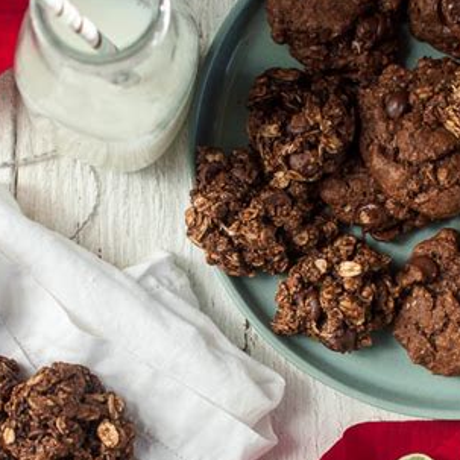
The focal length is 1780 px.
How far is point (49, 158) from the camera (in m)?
0.860
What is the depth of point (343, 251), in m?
0.803
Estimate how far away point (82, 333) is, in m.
0.818
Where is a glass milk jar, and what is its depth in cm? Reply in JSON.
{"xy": [116, 82], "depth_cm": 74.3}
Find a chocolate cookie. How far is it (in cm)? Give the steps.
Pixel: (418, 141)
Edges: (390, 66), (445, 216)
Size in the image = √((445 − 390)² + (216 − 66)²) = 160 px
Real size ≈ 7.1 cm
Distance from the camera = focal length × real size / size in the image = 1780 × 7.1 / 160 = 79.0 cm
